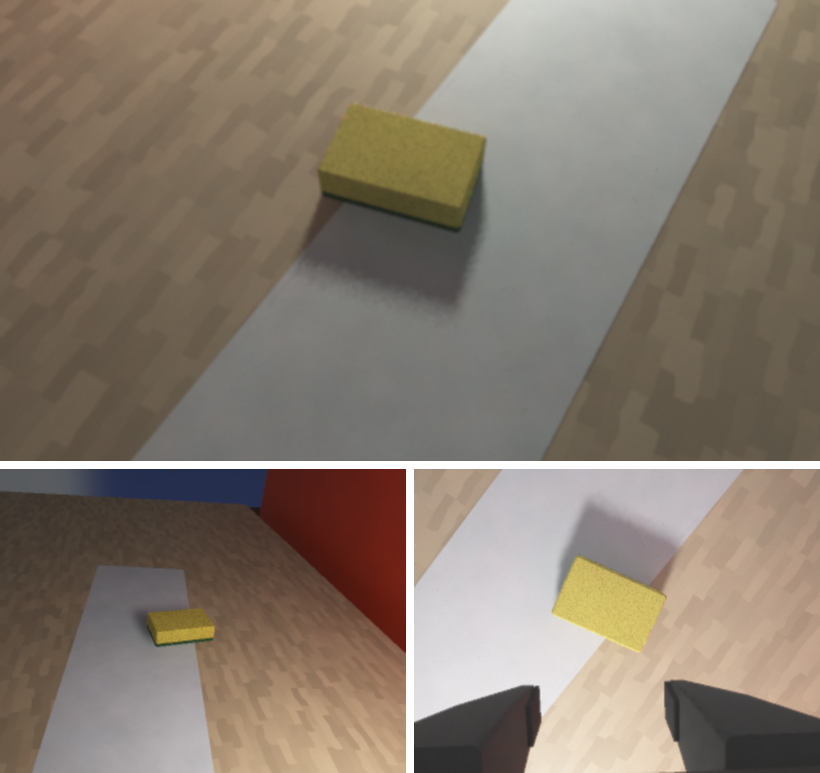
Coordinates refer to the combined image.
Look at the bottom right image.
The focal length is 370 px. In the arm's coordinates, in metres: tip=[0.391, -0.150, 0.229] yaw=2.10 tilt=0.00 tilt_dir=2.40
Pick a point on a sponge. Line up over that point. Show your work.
Sponge: pixel (609, 603)
Where the gripper would land: (598, 600)
Offset right in the picture ≈ 0.011 m
Offset up in the picture ≈ -0.004 m
Picture right, in the arm's axes = (cos(yaw), sin(yaw)) = (cos(2.10), sin(2.10)) = (-0.505, 0.863)
Picture up, in the arm's axes = (-sin(yaw), cos(yaw)) = (-0.863, -0.505)
Move = offset right · picture right + offset up · picture up = 0.011 · (-0.505, 0.863) + (-0.004) · (-0.863, -0.505) = (-0.002, 0.012) m
Target = tip + move = (0.391, -0.150) + (-0.002, 0.012) = (0.389, -0.138) m
Distance to move = √((-0.002)² + 0.012²) = 0.012 m
Lined up already (within 0.02 m)? 0.012 < 0.02, so yes
